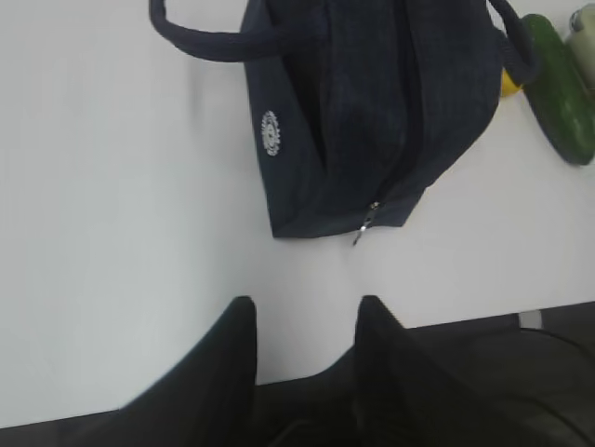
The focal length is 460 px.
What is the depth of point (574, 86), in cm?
46.1
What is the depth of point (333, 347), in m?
0.38
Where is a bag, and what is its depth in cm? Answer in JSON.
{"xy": [373, 92], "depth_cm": 24.6}
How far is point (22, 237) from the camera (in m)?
0.37
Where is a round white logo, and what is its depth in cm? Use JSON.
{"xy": [270, 128], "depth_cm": 35.5}
